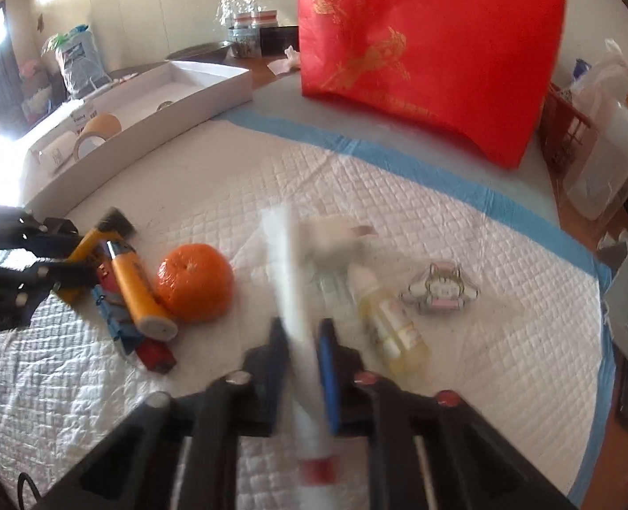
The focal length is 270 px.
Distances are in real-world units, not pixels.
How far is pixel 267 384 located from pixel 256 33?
1.862ft

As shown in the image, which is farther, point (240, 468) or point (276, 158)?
point (276, 158)

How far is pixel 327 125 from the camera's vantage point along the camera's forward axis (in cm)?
25.1

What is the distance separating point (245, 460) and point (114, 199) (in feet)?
0.739

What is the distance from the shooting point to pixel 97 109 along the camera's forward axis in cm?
29.7

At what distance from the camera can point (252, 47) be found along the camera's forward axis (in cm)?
41.6

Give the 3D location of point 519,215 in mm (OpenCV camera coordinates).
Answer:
(177, -34, 184)

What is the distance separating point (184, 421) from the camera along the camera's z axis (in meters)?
0.064

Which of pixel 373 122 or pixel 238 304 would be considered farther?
pixel 373 122

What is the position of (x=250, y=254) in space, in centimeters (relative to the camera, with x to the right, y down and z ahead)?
(-3.7, -0.1, 16.0)

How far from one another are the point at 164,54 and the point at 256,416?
1.345m

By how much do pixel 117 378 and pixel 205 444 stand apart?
10.2 cm

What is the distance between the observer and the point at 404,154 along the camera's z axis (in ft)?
0.733

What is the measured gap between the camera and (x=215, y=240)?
165mm

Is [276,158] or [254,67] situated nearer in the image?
[276,158]

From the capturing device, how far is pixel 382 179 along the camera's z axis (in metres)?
0.201

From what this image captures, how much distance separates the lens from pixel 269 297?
143 millimetres

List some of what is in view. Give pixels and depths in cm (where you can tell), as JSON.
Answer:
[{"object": "small yellowish bottle", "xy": [393, 321], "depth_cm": 11.6}, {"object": "red band", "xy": [319, 471]}, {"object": "bunny charm", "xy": [439, 292], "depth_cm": 13.2}]
